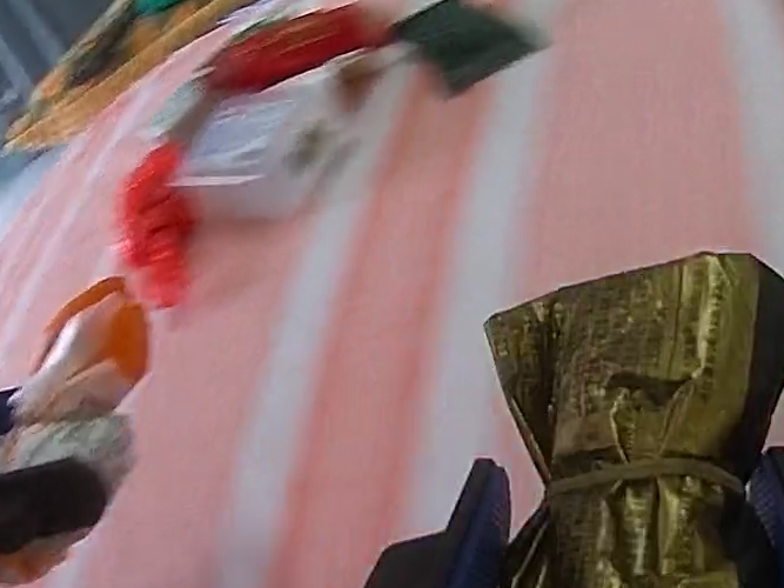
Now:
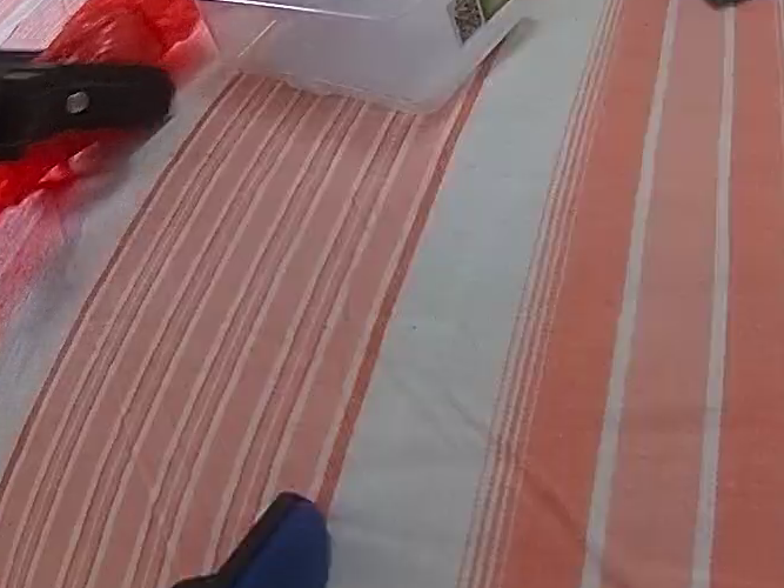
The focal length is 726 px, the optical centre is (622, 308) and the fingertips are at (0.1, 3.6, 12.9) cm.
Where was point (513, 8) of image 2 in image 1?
[340, 137]
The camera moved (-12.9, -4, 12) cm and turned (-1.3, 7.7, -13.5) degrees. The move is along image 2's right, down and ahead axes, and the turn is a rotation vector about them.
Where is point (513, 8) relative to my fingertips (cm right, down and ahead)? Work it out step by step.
Same point in image 1: (340, 137)
Lens distortion: too large to triangulate
Estimated depth: about 18.3 cm
Right of the camera: about -3.0 cm
Down from the camera: about -8.1 cm
Offset = (right, down, depth) - fingertips = (-3.0, -8.1, 18.3) - (0.1, 3.6, 12.9) = (-3.1, -11.7, 5.4) cm
Is that point where the fingertips would close? no
